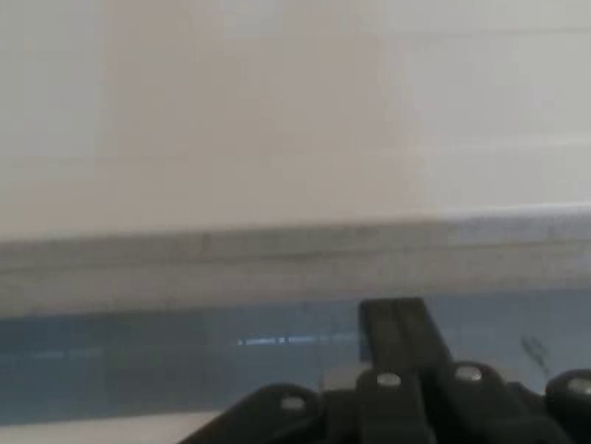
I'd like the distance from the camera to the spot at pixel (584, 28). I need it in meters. 0.241m
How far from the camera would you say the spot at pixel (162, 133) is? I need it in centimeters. 21.9cm
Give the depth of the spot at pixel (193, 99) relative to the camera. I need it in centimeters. 22.3cm
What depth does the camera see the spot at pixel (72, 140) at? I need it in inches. 8.5in
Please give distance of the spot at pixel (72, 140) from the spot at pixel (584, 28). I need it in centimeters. 13.6cm
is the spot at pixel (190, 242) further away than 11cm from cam Yes
